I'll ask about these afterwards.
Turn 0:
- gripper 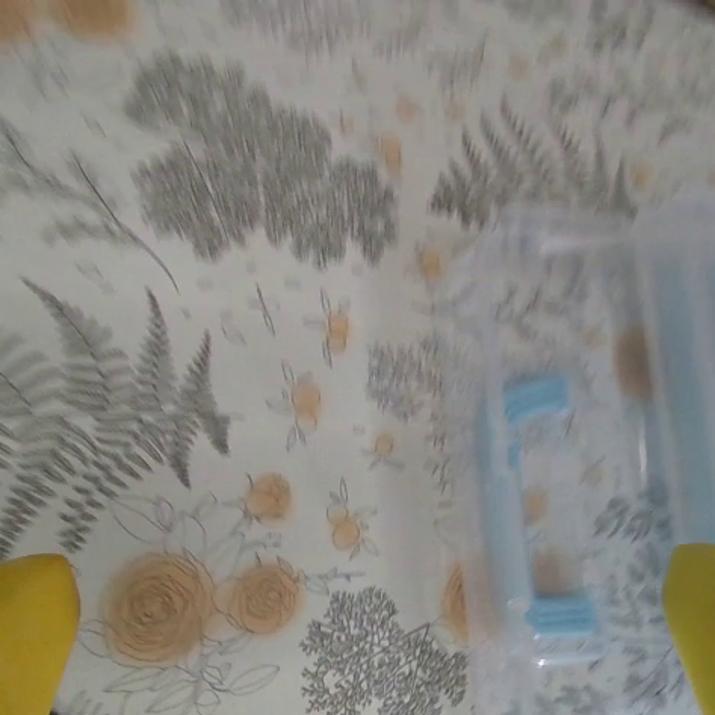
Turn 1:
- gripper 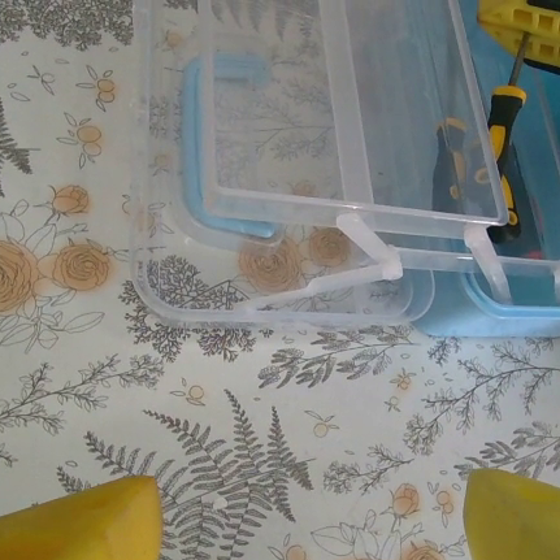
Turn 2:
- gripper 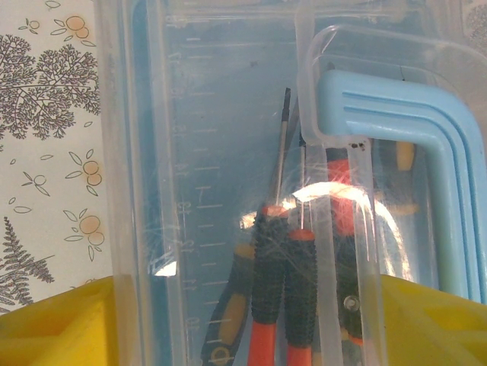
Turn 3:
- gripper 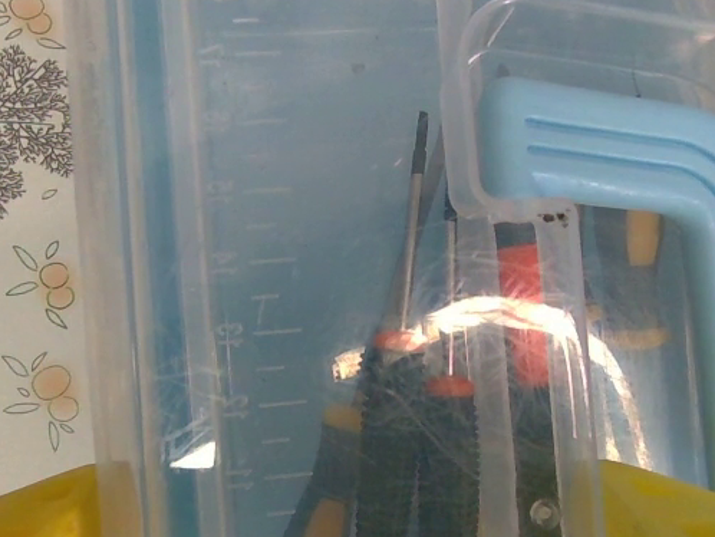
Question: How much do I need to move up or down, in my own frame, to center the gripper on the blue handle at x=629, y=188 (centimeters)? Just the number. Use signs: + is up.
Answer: +4.5

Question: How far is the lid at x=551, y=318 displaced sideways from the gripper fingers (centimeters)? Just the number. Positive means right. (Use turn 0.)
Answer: +10.3

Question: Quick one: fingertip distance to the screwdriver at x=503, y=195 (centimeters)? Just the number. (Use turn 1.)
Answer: 16.4

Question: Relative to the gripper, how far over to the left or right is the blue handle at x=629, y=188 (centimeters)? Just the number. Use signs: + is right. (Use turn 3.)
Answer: +4.7

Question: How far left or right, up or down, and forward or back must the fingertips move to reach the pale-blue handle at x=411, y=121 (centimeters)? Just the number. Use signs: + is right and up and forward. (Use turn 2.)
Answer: [+5.3, +4.7, +2.8]

